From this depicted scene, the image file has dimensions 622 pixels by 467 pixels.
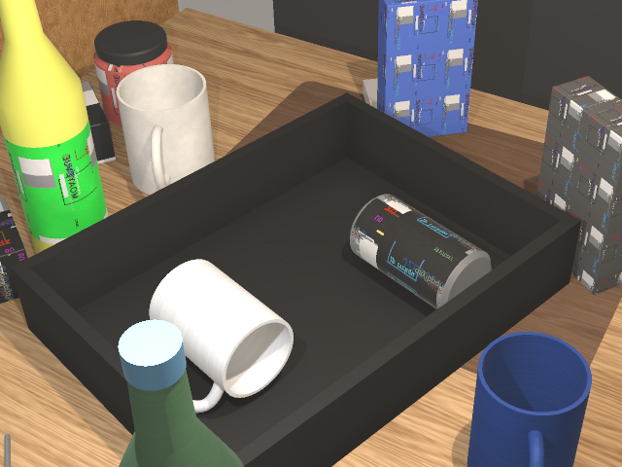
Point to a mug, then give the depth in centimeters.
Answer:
[221, 328], 77.6 centimeters

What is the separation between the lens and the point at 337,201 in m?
1.027

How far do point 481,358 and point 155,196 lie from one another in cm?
36.3

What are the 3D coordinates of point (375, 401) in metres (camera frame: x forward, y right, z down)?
(0.774, 0.050, 0.131)

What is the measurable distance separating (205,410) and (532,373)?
261mm

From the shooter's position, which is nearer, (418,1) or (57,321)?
(57,321)

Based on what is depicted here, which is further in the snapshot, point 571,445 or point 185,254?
point 185,254

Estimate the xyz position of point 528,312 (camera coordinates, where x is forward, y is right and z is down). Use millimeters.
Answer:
(894, 196, 71)

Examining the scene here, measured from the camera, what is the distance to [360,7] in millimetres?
1498

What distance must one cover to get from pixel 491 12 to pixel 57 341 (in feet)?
2.669

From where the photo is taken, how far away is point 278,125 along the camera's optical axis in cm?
114.5

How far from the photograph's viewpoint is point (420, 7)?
1010 mm

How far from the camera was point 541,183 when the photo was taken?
934 millimetres

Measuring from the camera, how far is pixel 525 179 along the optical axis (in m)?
1.051

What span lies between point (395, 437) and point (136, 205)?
31.9 centimetres

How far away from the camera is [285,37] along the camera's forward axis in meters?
1.304

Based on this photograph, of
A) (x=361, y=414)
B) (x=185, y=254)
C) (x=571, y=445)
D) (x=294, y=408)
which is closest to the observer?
(x=571, y=445)

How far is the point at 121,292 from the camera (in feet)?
3.055
